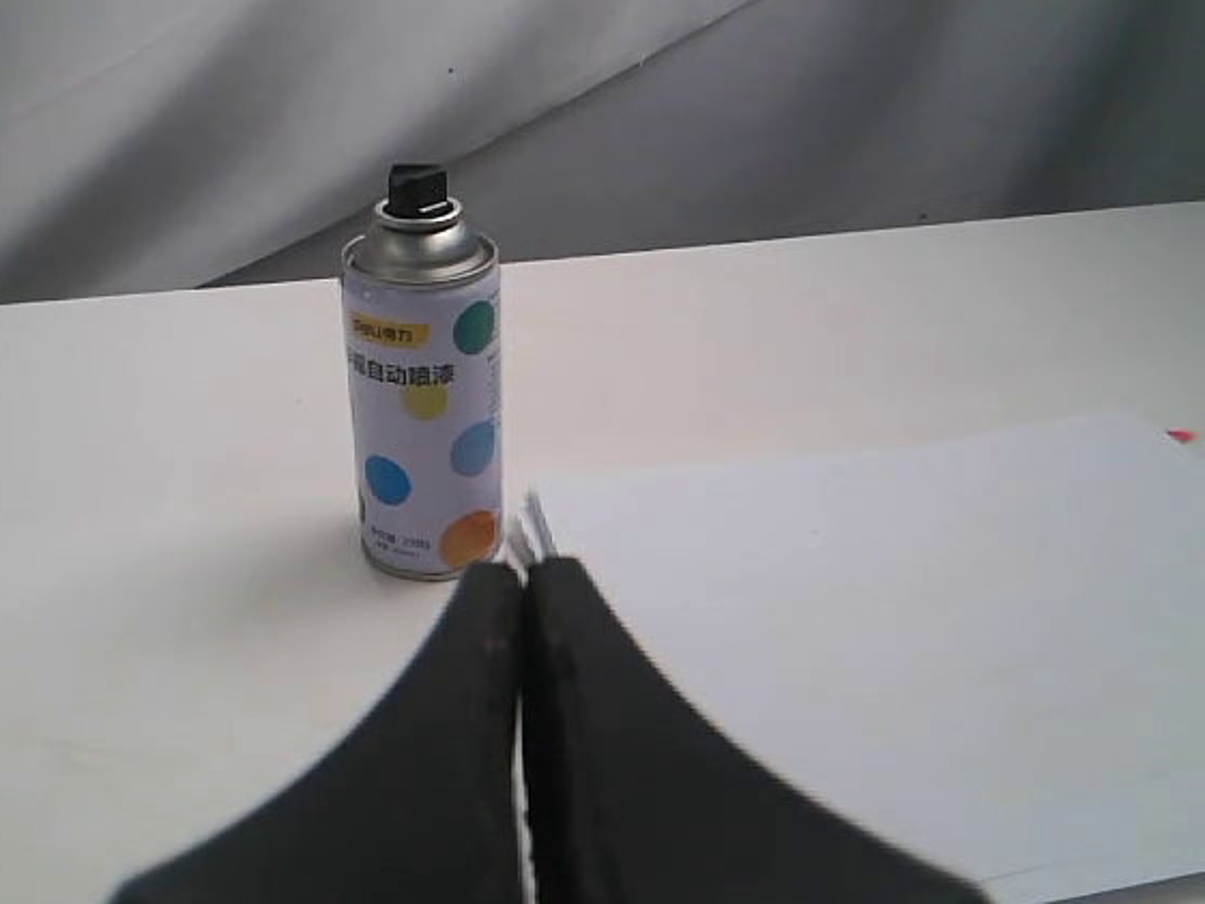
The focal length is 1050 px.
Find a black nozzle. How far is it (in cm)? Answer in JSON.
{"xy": [415, 185], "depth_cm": 36.9}
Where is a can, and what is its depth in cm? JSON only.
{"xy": [419, 278], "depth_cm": 36.5}
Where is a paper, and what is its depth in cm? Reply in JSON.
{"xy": [950, 636], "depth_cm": 38.9}
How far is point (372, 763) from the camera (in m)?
0.08
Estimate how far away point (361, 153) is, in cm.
92.4
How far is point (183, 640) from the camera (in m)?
0.40
